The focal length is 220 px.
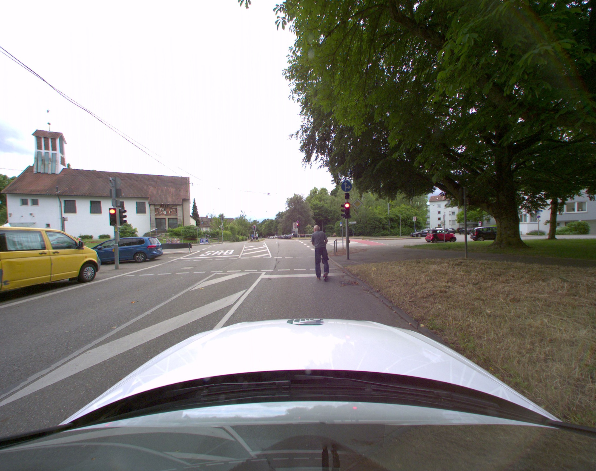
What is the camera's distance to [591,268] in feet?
15.5

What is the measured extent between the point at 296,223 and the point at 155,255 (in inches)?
1590

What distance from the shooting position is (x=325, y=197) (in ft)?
235

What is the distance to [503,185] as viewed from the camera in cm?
1195

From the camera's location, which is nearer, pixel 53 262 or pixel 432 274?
pixel 432 274

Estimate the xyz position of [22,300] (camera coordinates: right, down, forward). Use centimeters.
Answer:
(-718, 169, 573)

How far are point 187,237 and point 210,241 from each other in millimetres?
5875

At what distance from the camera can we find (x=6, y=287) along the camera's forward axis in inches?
223

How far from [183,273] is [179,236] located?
30679mm

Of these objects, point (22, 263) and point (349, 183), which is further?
point (349, 183)

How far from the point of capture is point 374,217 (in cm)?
4220

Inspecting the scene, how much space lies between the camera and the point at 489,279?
5.16 meters

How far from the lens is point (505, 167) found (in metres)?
12.0

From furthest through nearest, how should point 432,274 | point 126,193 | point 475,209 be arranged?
1. point 126,193
2. point 475,209
3. point 432,274

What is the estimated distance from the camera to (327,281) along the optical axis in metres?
7.13

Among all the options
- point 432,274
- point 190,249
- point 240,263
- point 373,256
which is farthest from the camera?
point 190,249

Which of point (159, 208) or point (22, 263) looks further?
point (159, 208)

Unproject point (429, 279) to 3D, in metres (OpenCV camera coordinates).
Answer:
(3.13, 1.10, 5.48)

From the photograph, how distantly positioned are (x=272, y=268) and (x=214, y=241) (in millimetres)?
38093

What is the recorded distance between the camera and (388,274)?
657 cm

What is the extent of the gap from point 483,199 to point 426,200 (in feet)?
131

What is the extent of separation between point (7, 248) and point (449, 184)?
1761 cm

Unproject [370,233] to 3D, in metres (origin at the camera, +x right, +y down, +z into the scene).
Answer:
(12.95, -0.22, 42.45)
